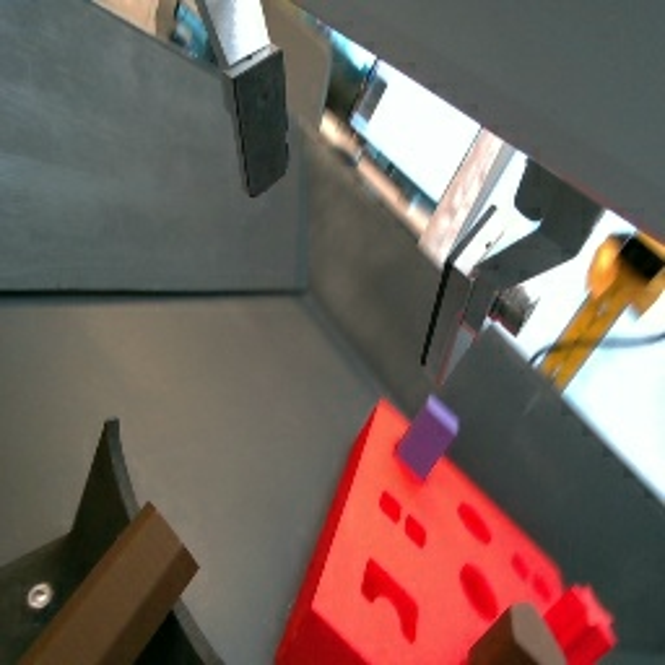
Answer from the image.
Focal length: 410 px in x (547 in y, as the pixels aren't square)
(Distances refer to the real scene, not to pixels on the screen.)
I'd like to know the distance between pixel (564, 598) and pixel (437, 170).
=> The vector from pixel (564, 598) to pixel (437, 170) has a length of 2055 millimeters.
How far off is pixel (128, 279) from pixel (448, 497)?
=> Taking depth into account, pixel (448, 497) and pixel (128, 279) are 346 millimeters apart.
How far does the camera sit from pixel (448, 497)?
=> Seen from the camera, pixel (448, 497) lies at a depth of 392 millimeters.
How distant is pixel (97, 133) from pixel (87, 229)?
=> The segment joining pixel (87, 229) and pixel (97, 133) has a length of 71 millimeters.
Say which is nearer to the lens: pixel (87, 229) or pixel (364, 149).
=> Between pixel (87, 229) and pixel (364, 149), the one closer to the camera is pixel (87, 229).
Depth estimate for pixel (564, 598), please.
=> The distance between the camera and pixel (564, 598) comes out to 311 millimeters.
